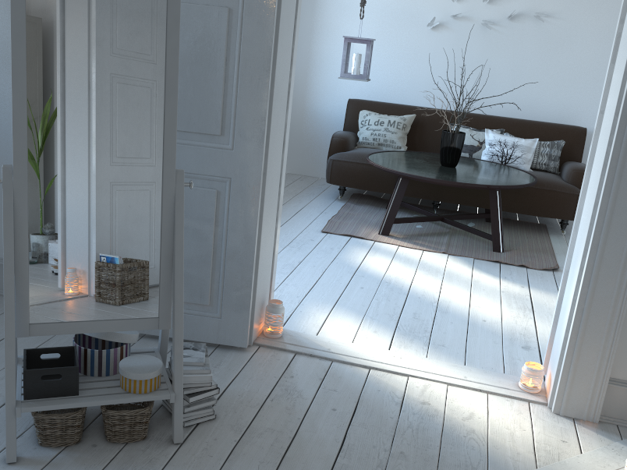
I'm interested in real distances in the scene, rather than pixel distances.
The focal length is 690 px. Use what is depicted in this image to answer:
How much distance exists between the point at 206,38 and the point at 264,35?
0.23 m

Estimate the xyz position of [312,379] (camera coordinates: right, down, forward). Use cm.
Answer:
(-1, 60, 286)

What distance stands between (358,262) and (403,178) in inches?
37.4

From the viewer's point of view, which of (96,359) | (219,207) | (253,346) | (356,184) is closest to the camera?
(96,359)

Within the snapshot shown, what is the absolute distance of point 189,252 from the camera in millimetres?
2932

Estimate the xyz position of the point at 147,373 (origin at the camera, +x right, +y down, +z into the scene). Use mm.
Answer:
(-541, 454, 2247)

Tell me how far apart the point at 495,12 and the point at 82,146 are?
16.5ft

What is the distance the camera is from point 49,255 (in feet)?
7.07

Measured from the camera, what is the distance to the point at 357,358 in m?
3.07

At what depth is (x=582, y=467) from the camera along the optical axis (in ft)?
8.03

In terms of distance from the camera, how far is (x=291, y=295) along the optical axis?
376cm

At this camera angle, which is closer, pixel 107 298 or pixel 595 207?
pixel 107 298

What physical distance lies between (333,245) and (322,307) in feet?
3.84

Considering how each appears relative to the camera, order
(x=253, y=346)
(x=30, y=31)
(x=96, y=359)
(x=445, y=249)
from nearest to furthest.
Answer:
(x=30, y=31), (x=96, y=359), (x=253, y=346), (x=445, y=249)

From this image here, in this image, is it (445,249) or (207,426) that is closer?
(207,426)

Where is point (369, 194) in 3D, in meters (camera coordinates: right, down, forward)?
(0.52, -0.38, 6.47)

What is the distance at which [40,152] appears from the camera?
2086mm

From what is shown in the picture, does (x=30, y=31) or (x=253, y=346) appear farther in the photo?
(x=253, y=346)

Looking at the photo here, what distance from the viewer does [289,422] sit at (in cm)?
252

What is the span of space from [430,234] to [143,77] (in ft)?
11.4

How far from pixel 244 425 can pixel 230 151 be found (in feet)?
3.53

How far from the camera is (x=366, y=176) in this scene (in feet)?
19.2

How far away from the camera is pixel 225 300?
2977 mm
